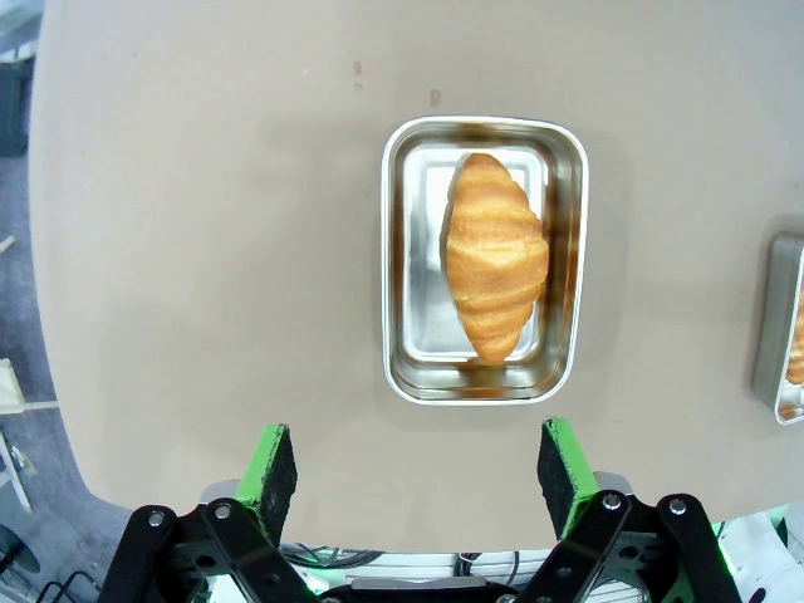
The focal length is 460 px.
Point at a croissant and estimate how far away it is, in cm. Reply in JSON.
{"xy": [495, 244], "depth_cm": 28.0}
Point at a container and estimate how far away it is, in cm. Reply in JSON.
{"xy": [769, 383], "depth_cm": 32.0}
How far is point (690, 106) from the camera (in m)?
0.286
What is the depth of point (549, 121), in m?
0.296
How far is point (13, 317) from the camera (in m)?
1.232
